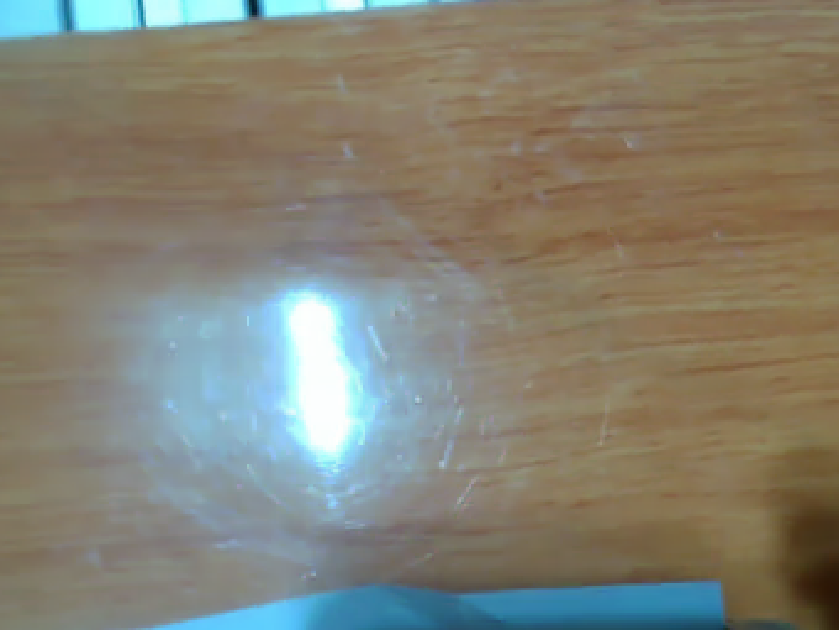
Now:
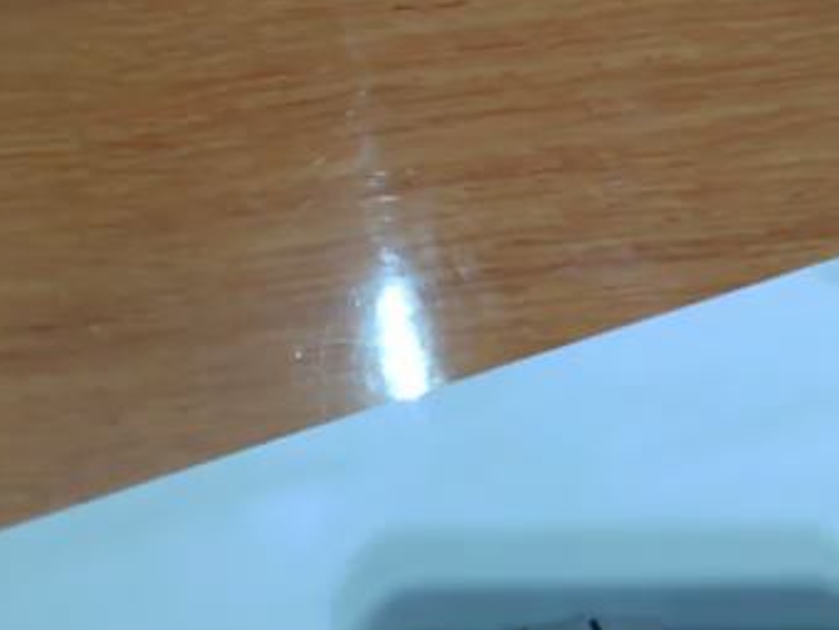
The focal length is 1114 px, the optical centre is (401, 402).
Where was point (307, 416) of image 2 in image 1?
out of view
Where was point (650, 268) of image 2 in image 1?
[293, 547]
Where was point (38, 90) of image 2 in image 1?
out of view
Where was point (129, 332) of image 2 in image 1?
out of view
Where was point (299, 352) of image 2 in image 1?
out of view
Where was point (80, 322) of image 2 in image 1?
out of view
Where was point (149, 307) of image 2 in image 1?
out of view
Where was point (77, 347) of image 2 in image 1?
out of view
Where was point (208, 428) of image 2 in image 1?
out of view
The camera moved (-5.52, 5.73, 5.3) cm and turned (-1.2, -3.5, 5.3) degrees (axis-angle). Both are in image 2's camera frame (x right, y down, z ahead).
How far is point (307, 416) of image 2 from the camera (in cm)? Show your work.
In image 1: out of view, so can't triangulate
Depth by eye ≈ 21.7 cm
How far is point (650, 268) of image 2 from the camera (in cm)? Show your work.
In image 1: (293, 547)
Lens distortion: small
Corrected for the turn = (293, 547) rotated by (1.2, 3.5, -5.3) degrees = (374, 529)
Disparity in x = 374 − 650 = -276 px
Pixels from centre = 374 − 401 = -27 px
Depth = (focal length × move right − pixels from centre × move ahead) / disparity = (1114 × (-5.52) − (-27) × 5.3) / (-276) = (-6149.28 − (-143.1)) / (-276) = -6006.18 / (-276) = 21.8 cm
